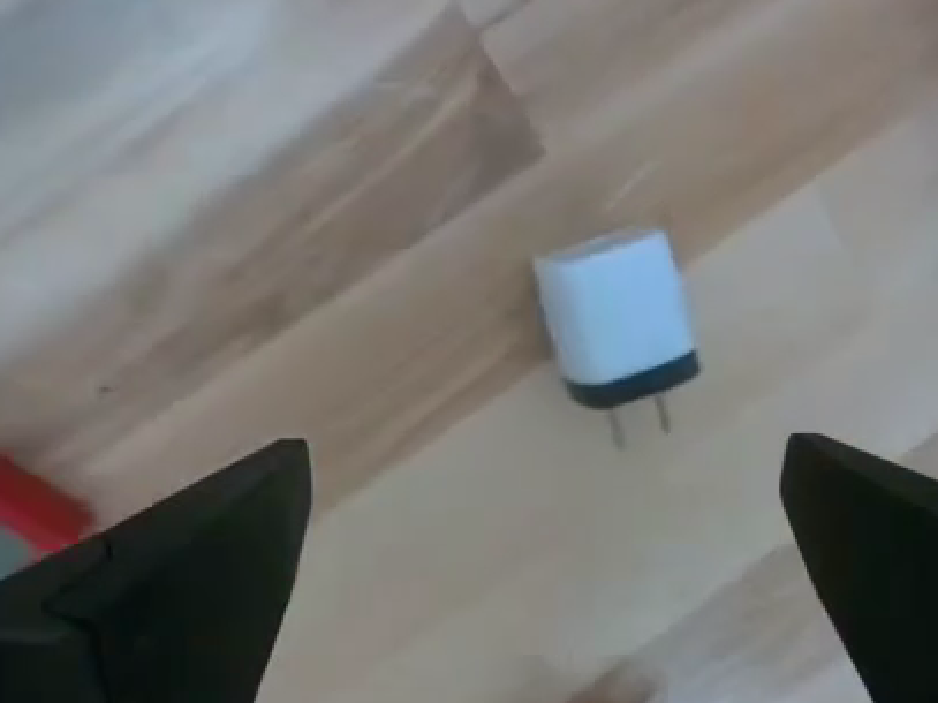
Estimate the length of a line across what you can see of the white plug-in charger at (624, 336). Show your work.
Real size ≈ 3.1 cm
Opposite edges: (555, 356), (691, 318)
Size in pixels = √((691 − 555)² + (356 − 318)²) = 141 px
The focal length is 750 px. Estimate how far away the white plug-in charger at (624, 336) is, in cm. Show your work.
Distance = focal length × real size / size in pixels = 750 × 3.1 / 141 = 16.5 cm
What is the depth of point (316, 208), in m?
0.171
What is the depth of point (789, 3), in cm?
18.6
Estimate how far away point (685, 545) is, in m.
0.208
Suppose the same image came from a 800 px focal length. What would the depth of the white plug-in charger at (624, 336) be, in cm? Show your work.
Distance = focal length × real size / size in pixels = 800 × 3.1 / 141 = 17.6 cm
